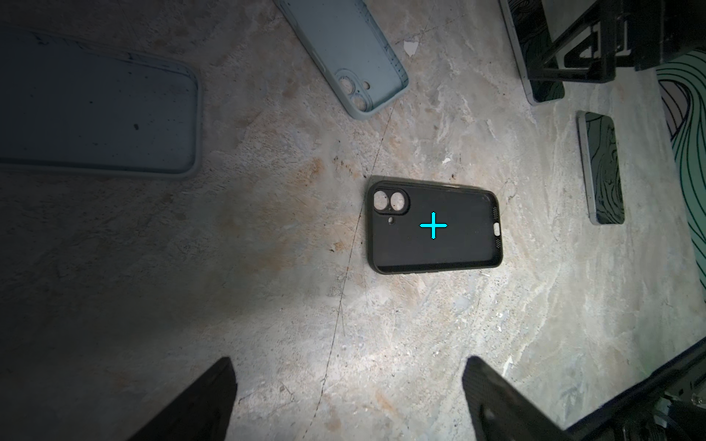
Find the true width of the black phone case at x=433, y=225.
Around 80 millimeters.
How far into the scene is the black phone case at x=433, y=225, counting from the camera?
Around 235 millimeters.
